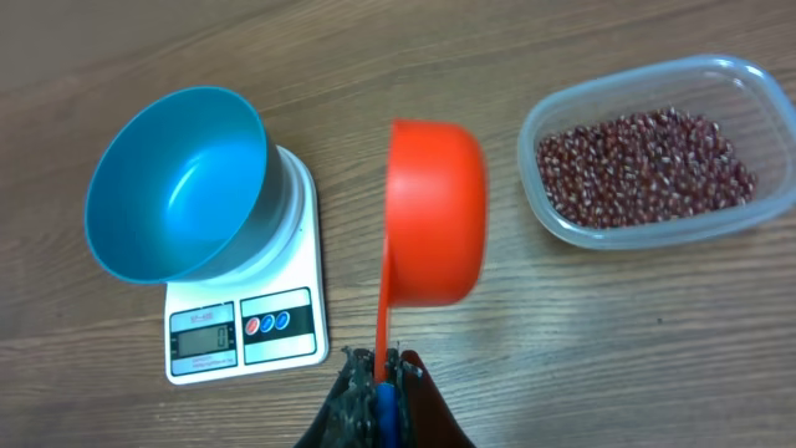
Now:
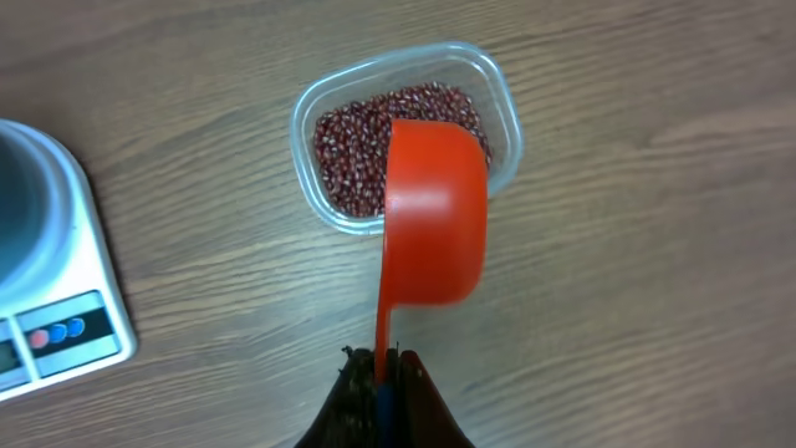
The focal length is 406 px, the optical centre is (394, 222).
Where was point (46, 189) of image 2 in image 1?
[291, 194]
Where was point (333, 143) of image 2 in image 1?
[557, 163]
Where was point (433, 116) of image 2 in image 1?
[671, 141]
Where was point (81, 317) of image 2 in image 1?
[289, 312]
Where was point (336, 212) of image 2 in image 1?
[565, 223]
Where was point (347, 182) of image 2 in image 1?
[573, 199]
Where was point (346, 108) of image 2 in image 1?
[570, 132]
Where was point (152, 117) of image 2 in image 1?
[375, 146]
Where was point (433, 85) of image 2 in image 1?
[670, 111]
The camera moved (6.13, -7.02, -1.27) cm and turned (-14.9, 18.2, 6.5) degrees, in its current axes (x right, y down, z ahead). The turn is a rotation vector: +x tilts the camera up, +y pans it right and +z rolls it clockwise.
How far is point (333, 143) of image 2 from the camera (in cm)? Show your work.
In image 1: (557, 163)
Lens distortion: small
With the camera's turn undone = (557, 163) rotated by (14.9, -18.2, -6.5) degrees = (413, 45)
Disparity in y = 45 - 143 = -98 px
Pixels from centre = 45 - 222 = -177 px
Depth = (focal length * move down - pixels from centre * move ahead) / disparity = (406 * (-7.02) - (-177) * (-1.27)) / (-98) = (-2850.12 - 224.79) / (-98) = -3074.91 / (-98) = 31.4 cm
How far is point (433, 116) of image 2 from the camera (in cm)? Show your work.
In image 1: (671, 141)
Lens distortion: small
With the camera's turn undone = (671, 141) rotated by (14.9, -18.2, -6.5) degrees = (511, 20)
Disparity in y = 20 - 116 = -96 px
Pixels from centre = 20 - 222 = -202 px
Depth = (focal length * move down - pixels from centre * move ahead) / disparity = (406 * (-7.02) - (-202) * (-1.27)) / (-96) = (-2850.12 - 256.54) / (-96) = -3106.66 / (-96) = 32.4 cm
